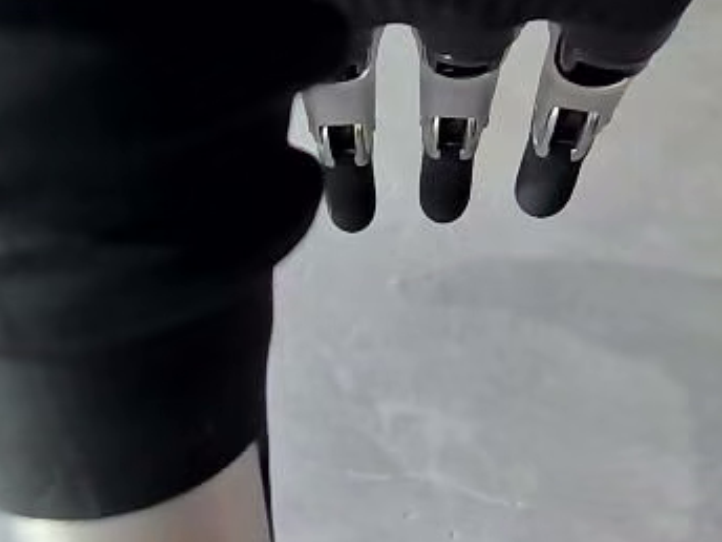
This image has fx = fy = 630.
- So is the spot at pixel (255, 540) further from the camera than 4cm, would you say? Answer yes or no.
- Yes
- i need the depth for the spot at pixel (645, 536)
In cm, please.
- 22.4cm
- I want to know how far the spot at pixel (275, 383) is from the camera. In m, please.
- 0.247m
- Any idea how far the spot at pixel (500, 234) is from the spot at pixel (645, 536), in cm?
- 13.2cm
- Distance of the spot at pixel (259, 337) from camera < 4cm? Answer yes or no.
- No
